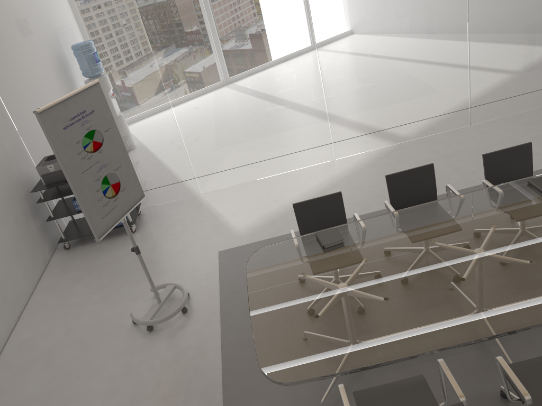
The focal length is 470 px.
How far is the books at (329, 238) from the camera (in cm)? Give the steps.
Endpoints: (318, 243), (341, 236)
Actual span: about 18.0 cm
Span in pixels = sqrt((341 - 318)^2 + (243 - 236)^2) = 24 px
Depth = focal length * actual span / span in pixels = 470 * 18.0 / 24 = 352.5 cm
